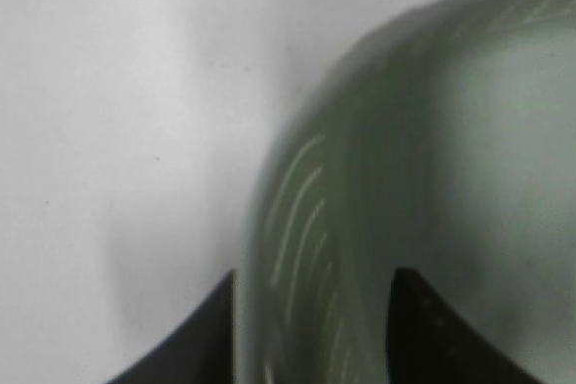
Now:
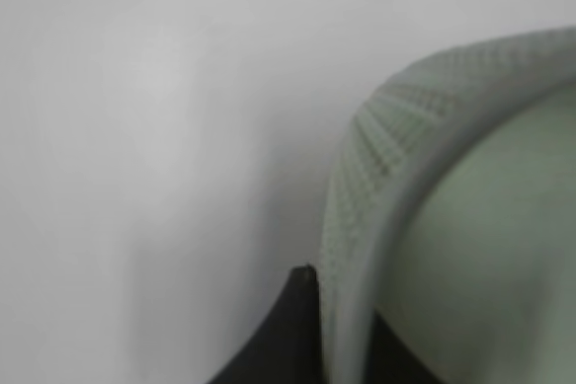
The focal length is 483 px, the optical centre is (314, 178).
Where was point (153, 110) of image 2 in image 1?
[52, 306]
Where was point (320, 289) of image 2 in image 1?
on the gripper
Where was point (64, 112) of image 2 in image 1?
out of view
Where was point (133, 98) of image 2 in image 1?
[26, 297]
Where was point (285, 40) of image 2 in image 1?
[193, 207]
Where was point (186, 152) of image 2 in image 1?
[100, 345]
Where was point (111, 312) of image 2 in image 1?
out of view
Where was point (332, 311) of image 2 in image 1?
on the gripper
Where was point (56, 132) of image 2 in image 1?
out of view
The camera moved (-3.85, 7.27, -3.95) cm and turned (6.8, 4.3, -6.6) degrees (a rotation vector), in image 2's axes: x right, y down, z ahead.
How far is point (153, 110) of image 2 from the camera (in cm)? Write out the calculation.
In image 1: (52, 306)
Lens distortion: small
Without the rotation = (52, 306) rotated by (-6.8, -4.3, 6.6) degrees = (-26, 341)
Parallax in y = 341 − 110 = 231 px
Pixels from centre = 341 − 178 = 163 px
Depth = (focal length × move down − pixels from centre × move ahead) / parallax = (483 × 7.27 − 163 × (-3.95)) / 231 = (3511.41 − (-643.85)) / 231 = 4155.26 / 231 = 18.0 cm
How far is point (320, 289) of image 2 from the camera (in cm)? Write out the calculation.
In image 1: it moves with the camera, so can't triangulate
Depth ≈ 10.8 cm
